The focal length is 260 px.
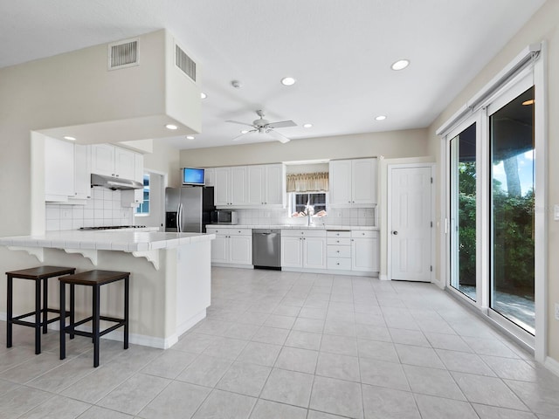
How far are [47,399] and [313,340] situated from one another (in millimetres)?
1886

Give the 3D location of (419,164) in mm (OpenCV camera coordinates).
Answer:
(2353, -755, 4348)

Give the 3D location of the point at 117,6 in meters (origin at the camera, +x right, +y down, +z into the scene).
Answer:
(-1.22, -1.53, 1.95)

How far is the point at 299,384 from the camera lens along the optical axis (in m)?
1.74

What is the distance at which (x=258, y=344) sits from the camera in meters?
2.28

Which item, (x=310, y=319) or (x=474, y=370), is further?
(x=310, y=319)

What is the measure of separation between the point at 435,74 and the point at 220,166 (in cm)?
447

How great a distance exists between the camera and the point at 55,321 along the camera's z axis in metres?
2.39

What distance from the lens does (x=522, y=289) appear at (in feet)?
7.77

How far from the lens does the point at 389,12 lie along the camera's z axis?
2.02 meters

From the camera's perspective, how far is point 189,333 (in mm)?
2480

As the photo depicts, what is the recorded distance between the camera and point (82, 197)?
3.65 m

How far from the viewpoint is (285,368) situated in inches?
75.5

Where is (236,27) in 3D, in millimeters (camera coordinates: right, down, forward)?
(-364, -1534, 2182)

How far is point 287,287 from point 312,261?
3.67 ft

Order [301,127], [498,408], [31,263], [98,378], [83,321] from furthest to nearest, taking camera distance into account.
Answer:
[301,127], [31,263], [83,321], [98,378], [498,408]

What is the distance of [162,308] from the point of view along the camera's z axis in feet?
7.30

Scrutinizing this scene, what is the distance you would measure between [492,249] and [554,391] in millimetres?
1461

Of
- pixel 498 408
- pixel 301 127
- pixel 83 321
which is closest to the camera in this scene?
pixel 498 408

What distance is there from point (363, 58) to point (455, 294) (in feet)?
10.7

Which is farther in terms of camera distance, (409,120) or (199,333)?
(409,120)

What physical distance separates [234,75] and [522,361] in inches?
147

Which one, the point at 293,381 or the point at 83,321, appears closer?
the point at 293,381
